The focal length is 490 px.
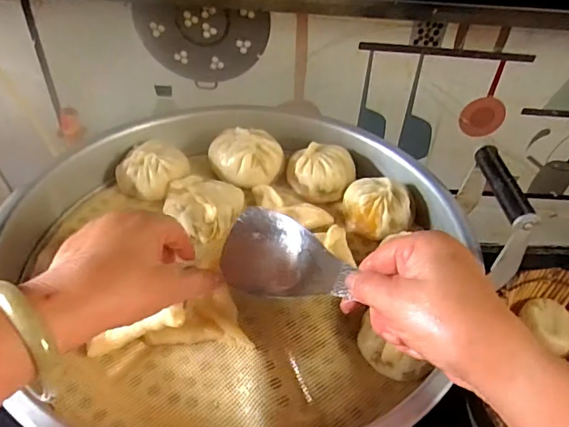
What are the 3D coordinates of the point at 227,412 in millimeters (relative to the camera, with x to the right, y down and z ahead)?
(-42, 147, 365)

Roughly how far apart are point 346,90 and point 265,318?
0.354m

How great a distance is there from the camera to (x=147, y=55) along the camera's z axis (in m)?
0.629

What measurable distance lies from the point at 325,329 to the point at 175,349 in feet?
0.412

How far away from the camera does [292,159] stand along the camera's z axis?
22.08 inches

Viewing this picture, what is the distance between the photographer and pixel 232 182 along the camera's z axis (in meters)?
0.544

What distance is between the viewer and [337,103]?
0.663 meters

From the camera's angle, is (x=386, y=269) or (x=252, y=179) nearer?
(x=386, y=269)

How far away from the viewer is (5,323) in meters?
0.258

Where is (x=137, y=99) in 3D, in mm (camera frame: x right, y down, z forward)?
(-194, -151, 663)

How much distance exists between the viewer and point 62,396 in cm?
37.1

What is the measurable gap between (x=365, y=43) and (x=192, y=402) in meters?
0.456

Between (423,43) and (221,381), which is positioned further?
(423,43)

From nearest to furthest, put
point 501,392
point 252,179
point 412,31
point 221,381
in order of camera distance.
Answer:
point 501,392
point 221,381
point 252,179
point 412,31

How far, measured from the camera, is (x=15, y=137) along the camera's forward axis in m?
0.672

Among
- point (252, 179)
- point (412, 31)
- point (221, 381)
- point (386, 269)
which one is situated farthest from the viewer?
point (412, 31)

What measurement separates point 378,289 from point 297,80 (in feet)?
1.377

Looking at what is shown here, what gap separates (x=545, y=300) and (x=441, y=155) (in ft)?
0.817

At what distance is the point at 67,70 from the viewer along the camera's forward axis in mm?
639

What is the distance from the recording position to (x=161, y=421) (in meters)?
0.364

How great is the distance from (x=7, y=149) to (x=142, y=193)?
278 millimetres

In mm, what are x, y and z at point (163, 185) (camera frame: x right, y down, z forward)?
(-127, -30, 524)

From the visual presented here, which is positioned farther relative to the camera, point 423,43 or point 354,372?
point 423,43
